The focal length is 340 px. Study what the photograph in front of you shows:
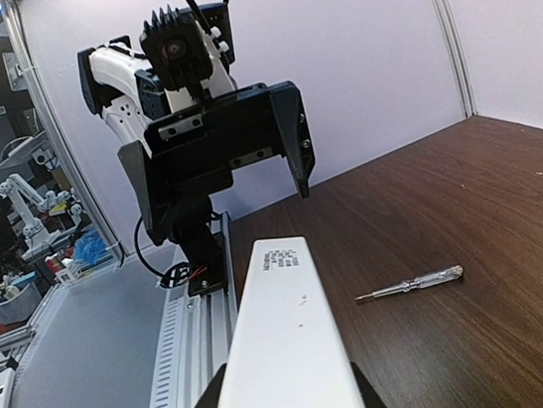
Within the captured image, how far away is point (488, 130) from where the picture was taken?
64.6 cm

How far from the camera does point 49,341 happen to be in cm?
54.9

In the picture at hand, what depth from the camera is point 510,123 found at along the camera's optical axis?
63.1 centimetres

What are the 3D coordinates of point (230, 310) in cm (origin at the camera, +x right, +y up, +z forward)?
(-5.9, -15.3, 46.9)

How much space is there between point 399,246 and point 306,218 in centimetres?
22.0

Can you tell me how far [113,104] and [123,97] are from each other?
0.02 meters

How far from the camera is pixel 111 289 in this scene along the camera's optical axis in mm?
668

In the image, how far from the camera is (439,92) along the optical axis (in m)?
0.79

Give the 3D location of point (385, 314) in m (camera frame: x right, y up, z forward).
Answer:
(0.126, -0.123, 0.347)

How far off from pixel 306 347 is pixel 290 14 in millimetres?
758

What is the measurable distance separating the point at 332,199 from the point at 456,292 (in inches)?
14.28

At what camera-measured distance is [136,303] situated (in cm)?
57.2

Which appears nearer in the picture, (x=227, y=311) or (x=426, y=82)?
(x=227, y=311)

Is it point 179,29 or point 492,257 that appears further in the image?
point 492,257

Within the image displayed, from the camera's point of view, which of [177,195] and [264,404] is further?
[177,195]

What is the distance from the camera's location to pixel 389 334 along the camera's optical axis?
1.048 ft

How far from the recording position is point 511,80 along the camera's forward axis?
2.026ft

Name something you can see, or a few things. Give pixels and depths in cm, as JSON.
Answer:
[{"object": "screwdriver", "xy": [410, 283], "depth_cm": 36.1}, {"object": "white remote control", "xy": [289, 361], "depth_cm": 7.1}]
